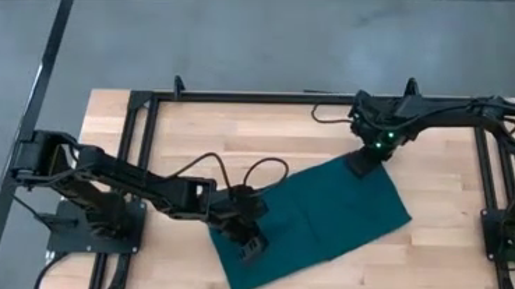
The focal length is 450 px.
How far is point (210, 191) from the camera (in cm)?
85.0
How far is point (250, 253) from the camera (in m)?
0.881
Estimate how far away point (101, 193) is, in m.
0.878
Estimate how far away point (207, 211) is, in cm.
83.4
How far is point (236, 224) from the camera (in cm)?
91.3
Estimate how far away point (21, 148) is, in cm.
68.1
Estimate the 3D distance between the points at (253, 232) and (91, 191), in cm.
32.1
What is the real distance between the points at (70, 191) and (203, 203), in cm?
22.9
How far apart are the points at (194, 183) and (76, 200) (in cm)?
21.7
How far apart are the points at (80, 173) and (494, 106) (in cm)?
67.7
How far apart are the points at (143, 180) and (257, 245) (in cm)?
25.4
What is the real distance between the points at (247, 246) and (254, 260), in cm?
3.1
